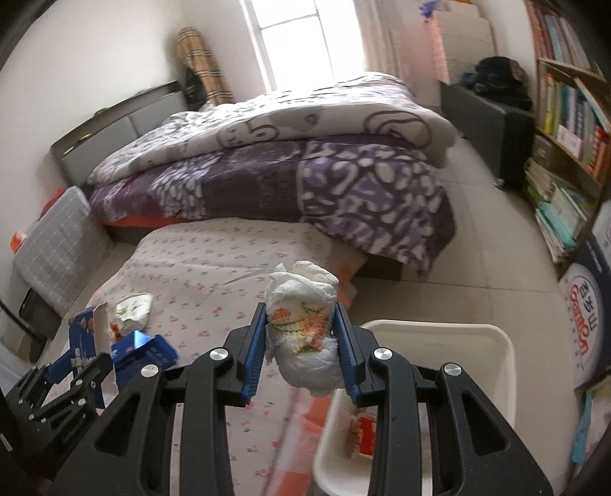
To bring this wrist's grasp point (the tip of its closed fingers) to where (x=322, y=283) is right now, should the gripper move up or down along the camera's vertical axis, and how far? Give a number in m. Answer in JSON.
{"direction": "up", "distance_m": 0.021}

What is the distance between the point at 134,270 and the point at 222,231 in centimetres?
25.2

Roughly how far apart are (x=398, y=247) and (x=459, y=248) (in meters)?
0.391

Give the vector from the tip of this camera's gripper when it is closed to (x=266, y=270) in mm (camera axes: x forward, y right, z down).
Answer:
(243, -55, -9)

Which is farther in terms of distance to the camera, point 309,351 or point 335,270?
point 335,270

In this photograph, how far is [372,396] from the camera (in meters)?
0.061

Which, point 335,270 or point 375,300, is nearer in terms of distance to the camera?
point 335,270

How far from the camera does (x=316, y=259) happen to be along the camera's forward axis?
39.7cm

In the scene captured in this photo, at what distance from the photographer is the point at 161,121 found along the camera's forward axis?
164.1cm

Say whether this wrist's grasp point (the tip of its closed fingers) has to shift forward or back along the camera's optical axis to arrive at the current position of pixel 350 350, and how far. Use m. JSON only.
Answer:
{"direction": "back", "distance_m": 0.048}

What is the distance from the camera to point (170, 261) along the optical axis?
44.0 cm

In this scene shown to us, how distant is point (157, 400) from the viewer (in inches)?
1.97

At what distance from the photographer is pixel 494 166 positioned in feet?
2.506

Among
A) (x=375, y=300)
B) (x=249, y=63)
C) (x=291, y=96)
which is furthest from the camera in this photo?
(x=249, y=63)

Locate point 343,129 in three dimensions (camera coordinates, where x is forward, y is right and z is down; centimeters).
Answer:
(46.6, 9.5, -27.3)

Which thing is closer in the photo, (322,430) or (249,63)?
(322,430)

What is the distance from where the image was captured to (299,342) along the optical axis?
10.3cm

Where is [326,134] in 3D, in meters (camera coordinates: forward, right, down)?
(0.489, 0.059, -0.271)

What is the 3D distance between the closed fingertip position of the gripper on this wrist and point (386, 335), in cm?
19.2

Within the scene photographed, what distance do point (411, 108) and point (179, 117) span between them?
196.7 cm

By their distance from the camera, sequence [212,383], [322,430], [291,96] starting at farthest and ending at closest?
[291,96] > [322,430] > [212,383]

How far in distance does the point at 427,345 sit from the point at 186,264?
43.5 cm

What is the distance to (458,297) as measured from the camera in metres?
0.520

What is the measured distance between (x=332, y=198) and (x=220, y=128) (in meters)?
0.453

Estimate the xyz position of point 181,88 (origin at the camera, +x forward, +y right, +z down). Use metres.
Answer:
(1.775, -1.239, -1.717)

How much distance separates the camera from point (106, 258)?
1128 millimetres

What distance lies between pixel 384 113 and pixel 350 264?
0.345m
